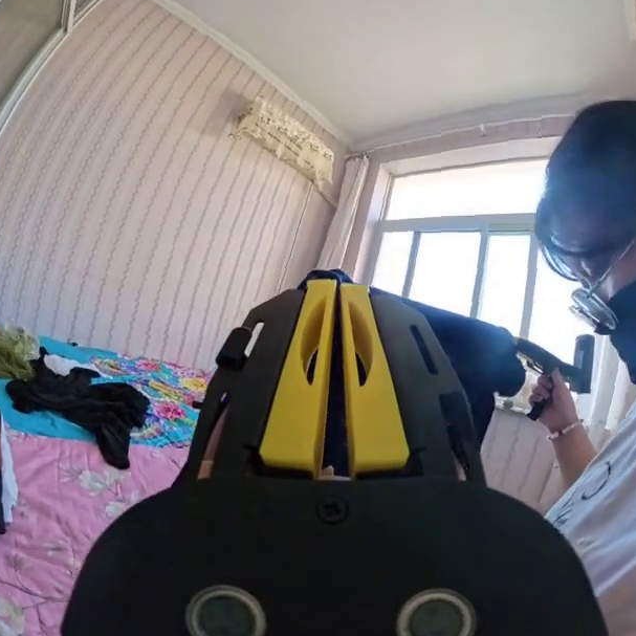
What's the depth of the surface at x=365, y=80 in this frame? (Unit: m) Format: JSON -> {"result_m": 2.05}
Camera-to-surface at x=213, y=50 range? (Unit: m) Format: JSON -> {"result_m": 1.77}
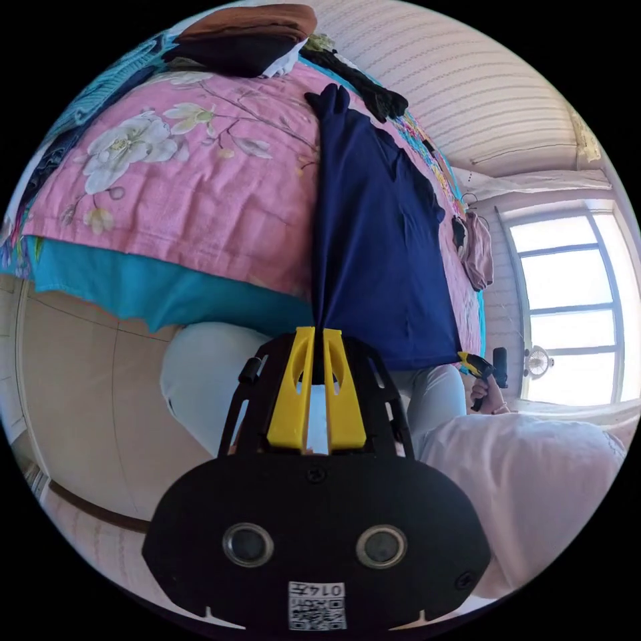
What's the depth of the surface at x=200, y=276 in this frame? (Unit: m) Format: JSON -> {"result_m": 0.17}
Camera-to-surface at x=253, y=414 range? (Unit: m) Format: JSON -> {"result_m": 0.07}
